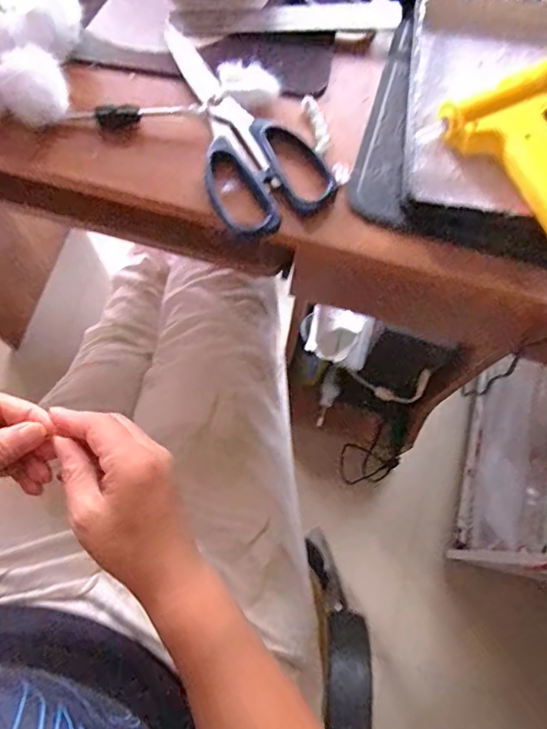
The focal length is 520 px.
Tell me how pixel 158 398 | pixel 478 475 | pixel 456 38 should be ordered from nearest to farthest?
1. pixel 456 38
2. pixel 158 398
3. pixel 478 475

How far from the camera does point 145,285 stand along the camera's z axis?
56.7cm

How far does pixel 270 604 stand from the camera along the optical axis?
0.416 meters

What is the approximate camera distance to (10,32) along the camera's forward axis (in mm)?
341

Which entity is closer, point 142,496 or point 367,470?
point 142,496

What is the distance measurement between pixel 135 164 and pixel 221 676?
335 millimetres

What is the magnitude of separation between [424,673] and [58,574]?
851 mm

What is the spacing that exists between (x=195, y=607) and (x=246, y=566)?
0.133m

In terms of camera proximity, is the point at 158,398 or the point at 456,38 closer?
the point at 456,38

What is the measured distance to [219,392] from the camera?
45.7cm

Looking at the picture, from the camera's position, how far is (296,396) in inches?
37.60

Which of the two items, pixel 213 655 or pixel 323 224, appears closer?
pixel 213 655

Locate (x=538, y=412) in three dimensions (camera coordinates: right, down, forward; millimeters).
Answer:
(408, 77, 801)

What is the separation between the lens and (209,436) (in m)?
0.437

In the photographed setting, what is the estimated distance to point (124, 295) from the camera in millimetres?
570

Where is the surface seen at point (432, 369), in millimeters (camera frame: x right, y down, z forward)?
(218, 9, 715)

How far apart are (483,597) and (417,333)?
58.3 cm

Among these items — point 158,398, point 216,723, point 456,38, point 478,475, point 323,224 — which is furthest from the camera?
point 478,475

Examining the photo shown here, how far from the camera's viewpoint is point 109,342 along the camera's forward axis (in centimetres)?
52.7

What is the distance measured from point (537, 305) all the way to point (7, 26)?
0.388 meters

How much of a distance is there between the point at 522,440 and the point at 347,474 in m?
0.308

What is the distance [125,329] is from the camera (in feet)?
1.758

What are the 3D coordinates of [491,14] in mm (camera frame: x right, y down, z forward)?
(157, -252, 395)
